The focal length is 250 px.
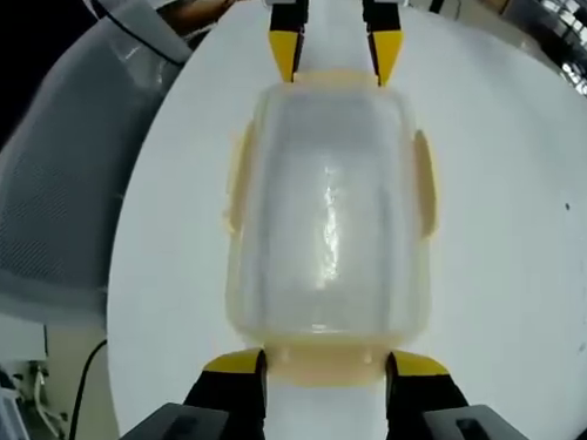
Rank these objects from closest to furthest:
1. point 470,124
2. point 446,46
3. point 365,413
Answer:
point 365,413 < point 470,124 < point 446,46

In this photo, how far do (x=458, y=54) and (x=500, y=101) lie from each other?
11.9 cm

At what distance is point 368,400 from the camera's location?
0.509ft

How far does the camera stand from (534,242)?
178 millimetres

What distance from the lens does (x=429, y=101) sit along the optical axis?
0.25 metres

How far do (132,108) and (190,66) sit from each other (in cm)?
10.9

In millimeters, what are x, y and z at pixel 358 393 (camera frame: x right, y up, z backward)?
(49, -138, -158)

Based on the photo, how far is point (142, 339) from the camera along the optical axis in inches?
7.43

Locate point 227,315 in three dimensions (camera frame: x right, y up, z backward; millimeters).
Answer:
(-56, -77, -190)

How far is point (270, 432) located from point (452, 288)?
8.00 inches

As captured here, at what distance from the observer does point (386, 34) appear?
0.424ft

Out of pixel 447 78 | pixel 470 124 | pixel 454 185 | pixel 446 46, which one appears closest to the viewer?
pixel 454 185

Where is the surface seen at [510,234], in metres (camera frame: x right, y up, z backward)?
(0.222, -0.009, -0.186)

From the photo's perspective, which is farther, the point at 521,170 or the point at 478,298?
the point at 521,170

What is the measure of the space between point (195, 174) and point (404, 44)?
1.186 ft

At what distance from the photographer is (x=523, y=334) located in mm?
149

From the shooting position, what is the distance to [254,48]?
30.8cm

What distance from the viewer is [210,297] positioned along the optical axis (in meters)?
0.20

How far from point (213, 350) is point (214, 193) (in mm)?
141

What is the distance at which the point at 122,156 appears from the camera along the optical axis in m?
0.28

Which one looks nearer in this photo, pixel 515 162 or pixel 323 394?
pixel 323 394

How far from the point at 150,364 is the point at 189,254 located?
0.12 metres

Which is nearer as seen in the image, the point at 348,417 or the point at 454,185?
the point at 348,417
